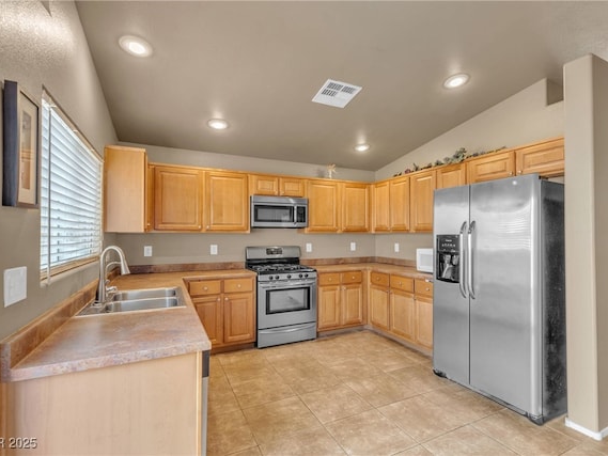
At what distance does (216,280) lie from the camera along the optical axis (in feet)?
12.0

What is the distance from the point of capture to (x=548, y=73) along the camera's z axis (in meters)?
2.81

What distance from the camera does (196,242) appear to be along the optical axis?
4.13 meters

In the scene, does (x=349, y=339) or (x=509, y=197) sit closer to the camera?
(x=509, y=197)

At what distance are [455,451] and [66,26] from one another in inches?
133

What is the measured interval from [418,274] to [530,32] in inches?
96.3

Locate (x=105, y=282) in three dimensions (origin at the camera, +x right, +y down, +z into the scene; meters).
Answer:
(-1.40, 0.38, 2.31)

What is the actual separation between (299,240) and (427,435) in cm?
300

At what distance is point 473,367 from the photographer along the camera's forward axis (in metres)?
2.65

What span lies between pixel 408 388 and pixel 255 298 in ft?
6.31

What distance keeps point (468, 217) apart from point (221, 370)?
2.78 m

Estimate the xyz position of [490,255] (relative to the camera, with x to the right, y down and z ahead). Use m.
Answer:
(1.52, 0.23, 2.51)

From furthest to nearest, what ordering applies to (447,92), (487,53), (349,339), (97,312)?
1. (349,339)
2. (447,92)
3. (487,53)
4. (97,312)

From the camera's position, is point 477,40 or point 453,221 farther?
point 453,221

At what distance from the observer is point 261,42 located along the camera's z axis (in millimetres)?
2342

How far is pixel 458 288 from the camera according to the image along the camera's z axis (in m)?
2.77

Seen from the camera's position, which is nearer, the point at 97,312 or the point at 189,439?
the point at 189,439

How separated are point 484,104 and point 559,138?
3.26ft

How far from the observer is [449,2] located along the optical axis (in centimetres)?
206

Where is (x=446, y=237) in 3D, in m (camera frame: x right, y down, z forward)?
(1.33, 0.09, 2.92)

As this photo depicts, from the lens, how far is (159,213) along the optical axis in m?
3.68

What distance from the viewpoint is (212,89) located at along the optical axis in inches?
113

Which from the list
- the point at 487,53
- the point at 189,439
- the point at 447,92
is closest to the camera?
the point at 189,439
